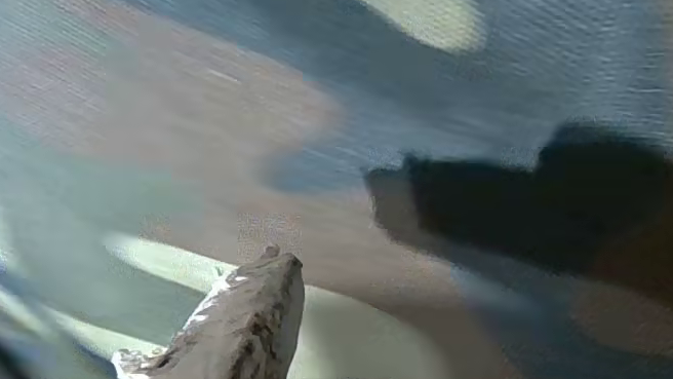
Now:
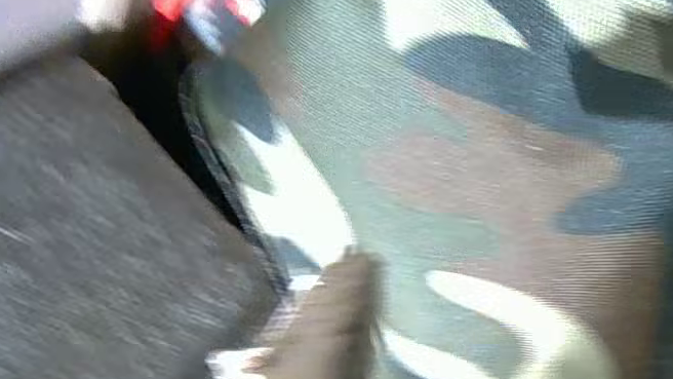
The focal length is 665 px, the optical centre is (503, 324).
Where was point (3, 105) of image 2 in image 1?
out of view
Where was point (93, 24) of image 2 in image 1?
out of view
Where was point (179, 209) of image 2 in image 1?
out of view
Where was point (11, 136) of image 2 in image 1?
out of view
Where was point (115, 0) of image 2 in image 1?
out of view
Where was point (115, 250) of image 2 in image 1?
out of view
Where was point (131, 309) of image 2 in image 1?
out of view
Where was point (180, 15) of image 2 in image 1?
out of view
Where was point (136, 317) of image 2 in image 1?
out of view
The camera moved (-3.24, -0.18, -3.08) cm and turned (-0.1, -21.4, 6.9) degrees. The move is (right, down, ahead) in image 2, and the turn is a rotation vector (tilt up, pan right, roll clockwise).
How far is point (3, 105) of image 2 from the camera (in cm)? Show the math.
Same point in image 1: out of view, so can't triangulate
Depth ≈ 48.0 cm
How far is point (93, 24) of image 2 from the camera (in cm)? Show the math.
Same point in image 1: out of view, so can't triangulate
Depth ≈ 52.3 cm
